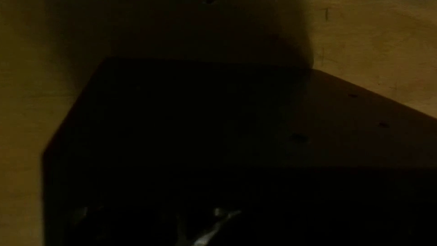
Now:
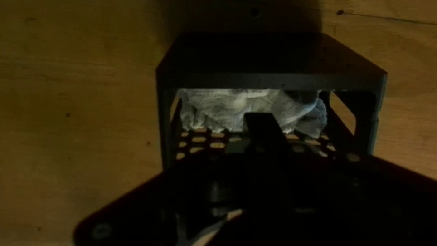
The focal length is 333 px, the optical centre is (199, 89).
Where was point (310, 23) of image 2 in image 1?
[292, 7]
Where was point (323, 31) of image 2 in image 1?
[311, 17]
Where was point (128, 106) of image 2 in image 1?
[17, 170]
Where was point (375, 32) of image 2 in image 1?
[379, 15]
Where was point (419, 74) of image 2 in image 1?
[435, 67]
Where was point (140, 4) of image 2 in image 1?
out of view
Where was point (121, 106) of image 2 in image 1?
[4, 172]
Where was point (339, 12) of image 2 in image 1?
out of view
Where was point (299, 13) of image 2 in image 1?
out of view
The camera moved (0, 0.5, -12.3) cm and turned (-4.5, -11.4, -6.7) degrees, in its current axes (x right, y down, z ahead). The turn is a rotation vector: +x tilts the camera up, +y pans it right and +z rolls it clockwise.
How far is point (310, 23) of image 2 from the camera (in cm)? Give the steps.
Same point in image 1: (292, 7)
Lens distortion: small
Corrected for the turn = (292, 7) rotated by (4.5, 11.4, 6.7) degrees = (384, -13)
Disparity in x = 384 − 310 = 74 px
Pixels from centre = 384 − 199 = 185 px
Depth = (focal length × move right − pixels from centre × move ahead) / disparity = (333 × 0 − 185 × (-12.3)) / 74 = (0 − (-2275.5)) / 74 = 2275.5 / 74 = 30.8 cm
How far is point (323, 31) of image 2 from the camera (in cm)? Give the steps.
Same point in image 1: (311, 17)
Lens distortion: small
Corrected for the turn = (311, 17) rotated by (4.5, 11.4, 6.7) degrees = (405, 0)
Disparity in x = 405 − 323 = 82 px
Pixels from centre = 405 − 199 = 206 px
Depth = (focal length × move right − pixels from centre × move ahead) / disparity = (333 × 0 − 206 × (-12.3)) / 82 = (0 − (-2533.8)) / 82 = 2533.8 / 82 = 30.9 cm
